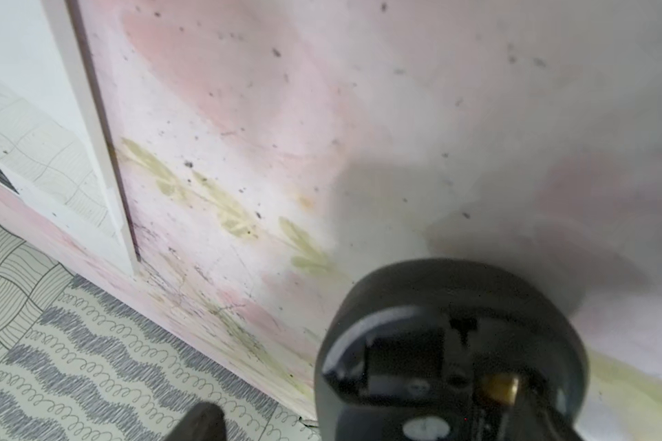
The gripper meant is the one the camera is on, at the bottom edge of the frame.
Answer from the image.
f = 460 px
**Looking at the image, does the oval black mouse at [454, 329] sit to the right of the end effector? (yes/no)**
Yes

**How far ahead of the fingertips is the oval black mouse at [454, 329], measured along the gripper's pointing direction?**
0.7 cm

